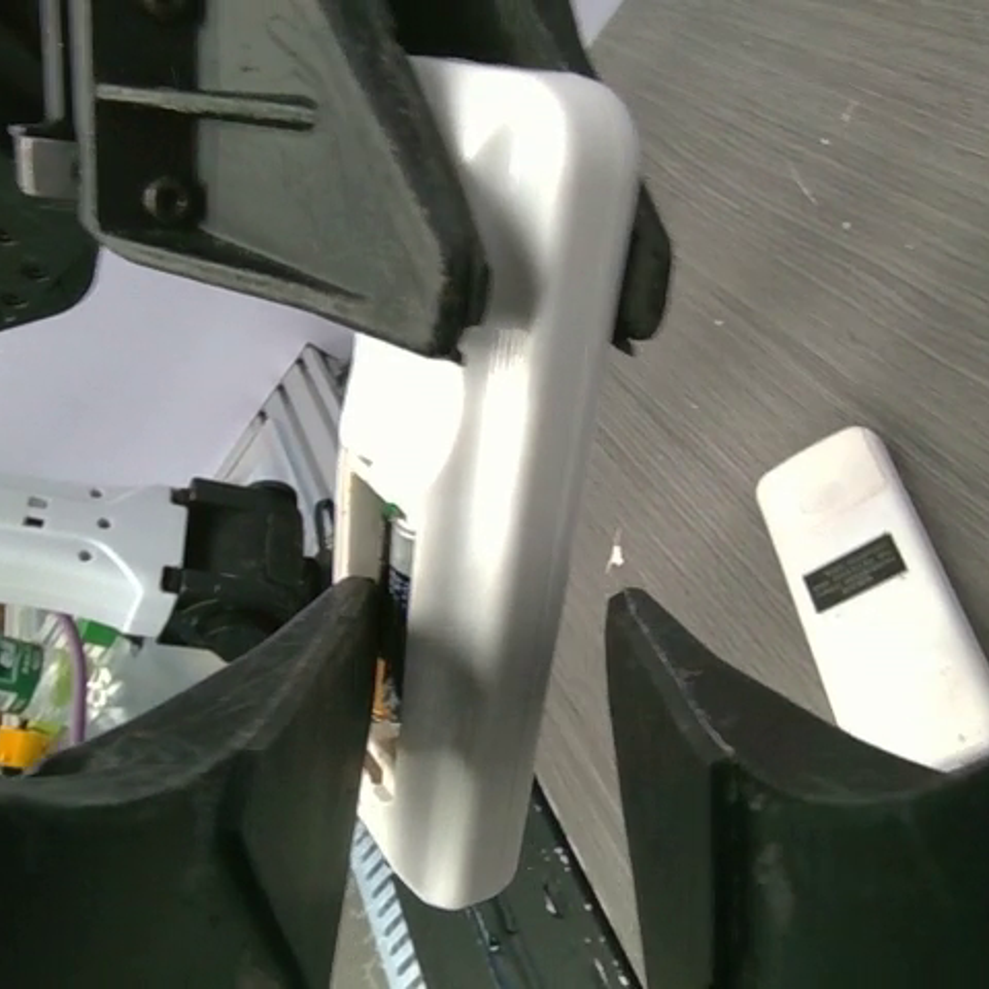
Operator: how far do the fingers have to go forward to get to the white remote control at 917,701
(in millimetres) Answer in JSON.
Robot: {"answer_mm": 57}
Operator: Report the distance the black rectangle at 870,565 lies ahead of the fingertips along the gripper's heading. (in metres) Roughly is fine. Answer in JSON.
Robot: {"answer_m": 0.11}
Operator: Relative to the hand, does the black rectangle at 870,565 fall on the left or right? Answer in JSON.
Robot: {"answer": "right"}
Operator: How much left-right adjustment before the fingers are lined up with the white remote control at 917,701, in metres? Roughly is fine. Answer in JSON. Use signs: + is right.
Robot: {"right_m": 0.14}
